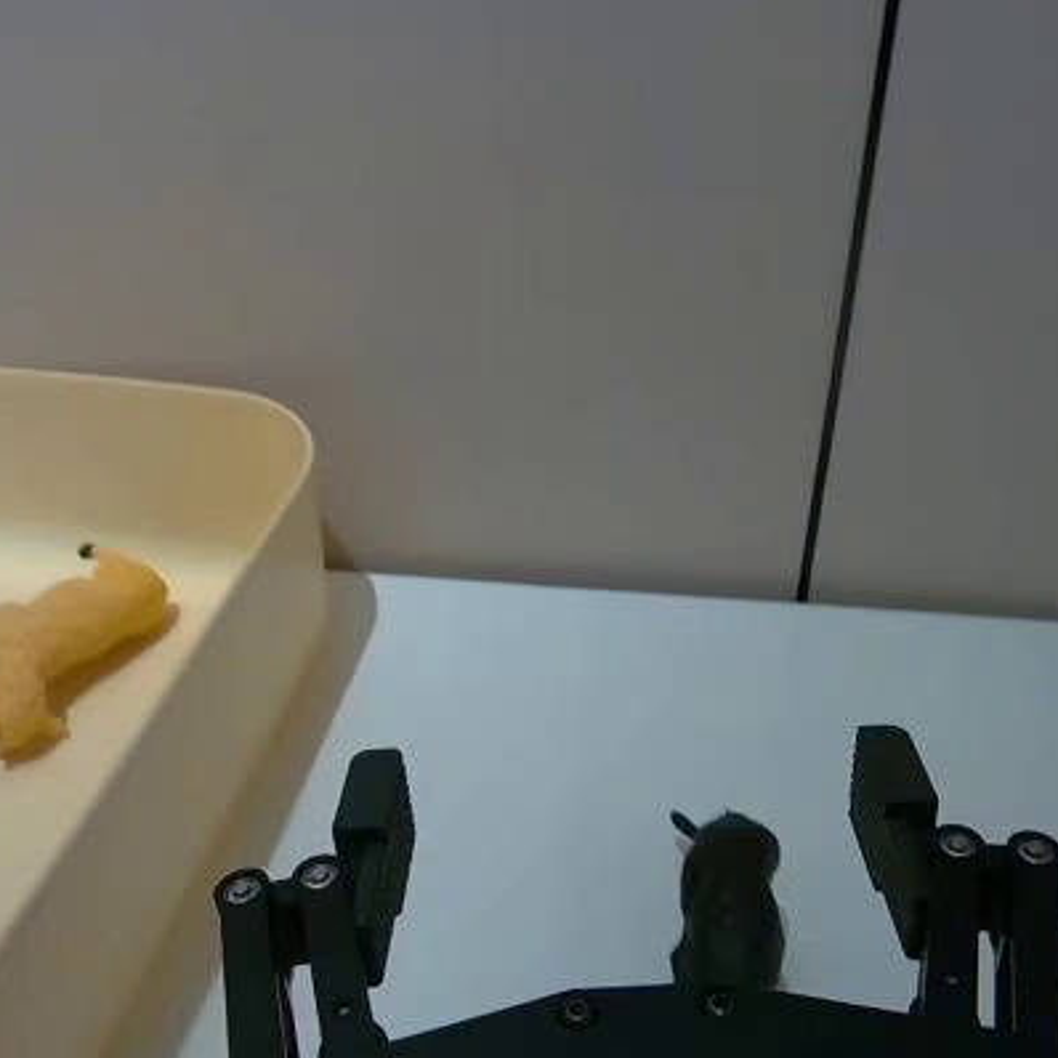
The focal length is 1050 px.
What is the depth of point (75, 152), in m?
0.341
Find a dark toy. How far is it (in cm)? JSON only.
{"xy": [729, 897], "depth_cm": 24.8}
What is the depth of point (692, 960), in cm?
24.7
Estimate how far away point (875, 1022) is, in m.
0.112
